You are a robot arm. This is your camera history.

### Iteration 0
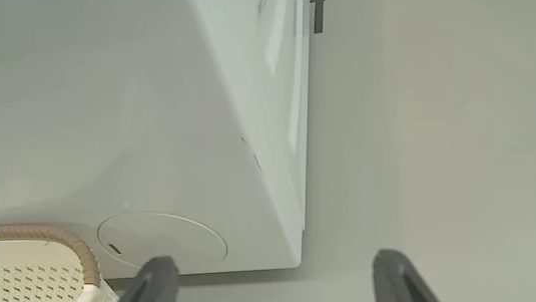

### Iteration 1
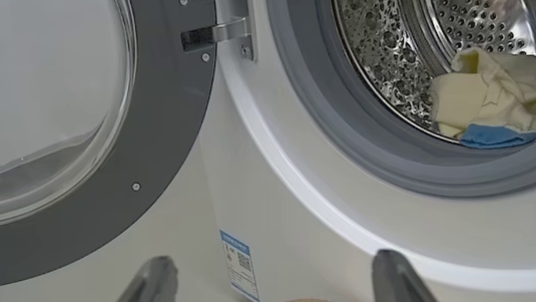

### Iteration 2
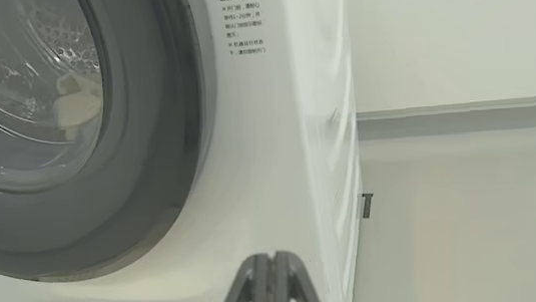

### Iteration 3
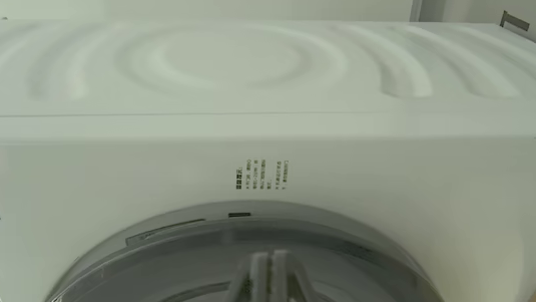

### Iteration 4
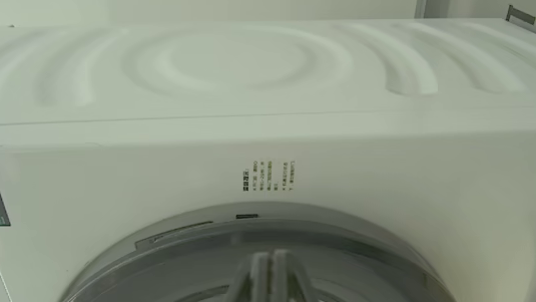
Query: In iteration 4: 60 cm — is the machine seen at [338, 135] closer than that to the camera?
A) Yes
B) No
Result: A
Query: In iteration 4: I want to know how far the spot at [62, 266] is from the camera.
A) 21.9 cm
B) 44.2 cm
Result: B
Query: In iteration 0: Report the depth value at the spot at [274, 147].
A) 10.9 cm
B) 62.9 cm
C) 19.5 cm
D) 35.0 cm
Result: D
